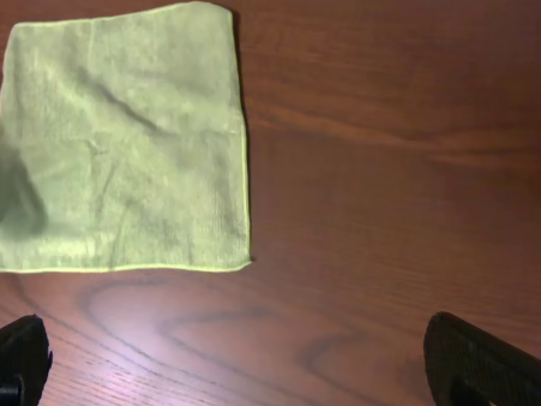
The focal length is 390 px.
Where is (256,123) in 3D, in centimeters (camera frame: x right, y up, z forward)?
(-1.6, 8.3, 40.6)

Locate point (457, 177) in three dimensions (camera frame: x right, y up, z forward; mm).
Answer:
(173, 24, 382)

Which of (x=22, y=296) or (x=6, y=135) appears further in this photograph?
(x=6, y=135)

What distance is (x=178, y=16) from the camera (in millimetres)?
431

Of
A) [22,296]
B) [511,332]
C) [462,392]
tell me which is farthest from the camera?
[22,296]

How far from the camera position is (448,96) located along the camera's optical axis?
39.4 cm

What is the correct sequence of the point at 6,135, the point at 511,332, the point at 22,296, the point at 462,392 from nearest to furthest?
the point at 462,392
the point at 511,332
the point at 22,296
the point at 6,135

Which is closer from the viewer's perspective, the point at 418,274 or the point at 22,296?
the point at 418,274

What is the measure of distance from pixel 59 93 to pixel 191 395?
1.194 feet

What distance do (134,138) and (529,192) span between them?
389mm

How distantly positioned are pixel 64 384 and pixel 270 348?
0.721 feet

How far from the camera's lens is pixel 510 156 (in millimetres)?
381

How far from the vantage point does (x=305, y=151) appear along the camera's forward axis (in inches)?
15.65

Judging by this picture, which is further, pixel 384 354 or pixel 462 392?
pixel 384 354

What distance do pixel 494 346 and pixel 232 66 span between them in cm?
38.9

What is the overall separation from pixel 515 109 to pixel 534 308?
180 mm

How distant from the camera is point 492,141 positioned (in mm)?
384

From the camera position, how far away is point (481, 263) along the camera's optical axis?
0.369 meters

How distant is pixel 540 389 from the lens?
66 mm

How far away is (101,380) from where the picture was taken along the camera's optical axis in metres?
0.380

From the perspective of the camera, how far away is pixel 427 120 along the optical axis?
392 millimetres

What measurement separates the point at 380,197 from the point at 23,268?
0.387 m

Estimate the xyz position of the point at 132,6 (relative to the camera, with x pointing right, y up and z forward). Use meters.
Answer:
(-0.162, 0.231, 0.440)
